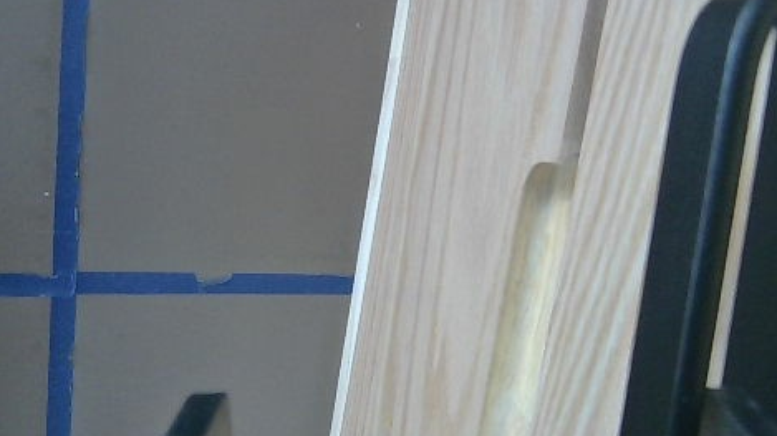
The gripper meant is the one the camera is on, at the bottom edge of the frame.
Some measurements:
(1) My fingers need to get to the long black metal bar handle at (736, 22). Left or right, up or down, forward or back, by how much each?
[1] right: 4 centimeters / down: 8 centimeters / back: 1 centimeter
[2] left: 4 centimeters / up: 8 centimeters / back: 1 centimeter
[3] left: 4 centimeters / down: 8 centimeters / back: 1 centimeter
[4] right: 4 centimeters / up: 8 centimeters / back: 1 centimeter
Solution: 4
